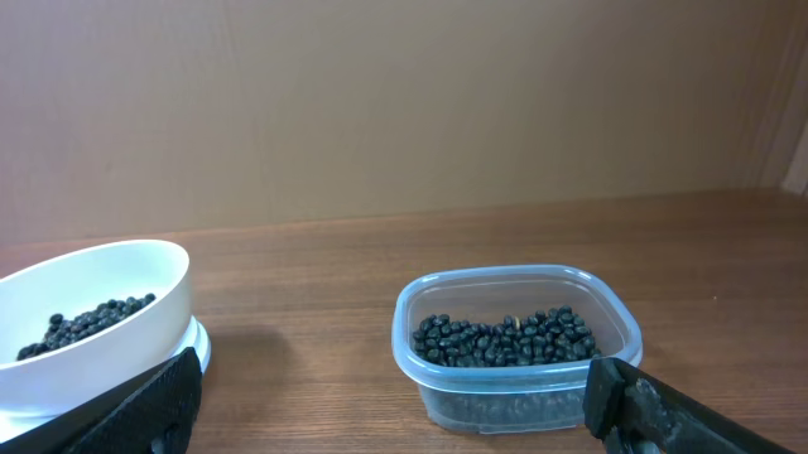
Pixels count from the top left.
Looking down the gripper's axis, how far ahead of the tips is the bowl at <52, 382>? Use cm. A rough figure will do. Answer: 12 cm
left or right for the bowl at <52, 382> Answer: left
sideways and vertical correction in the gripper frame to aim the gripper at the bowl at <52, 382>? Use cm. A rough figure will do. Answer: left: 22 cm, down: 12 cm
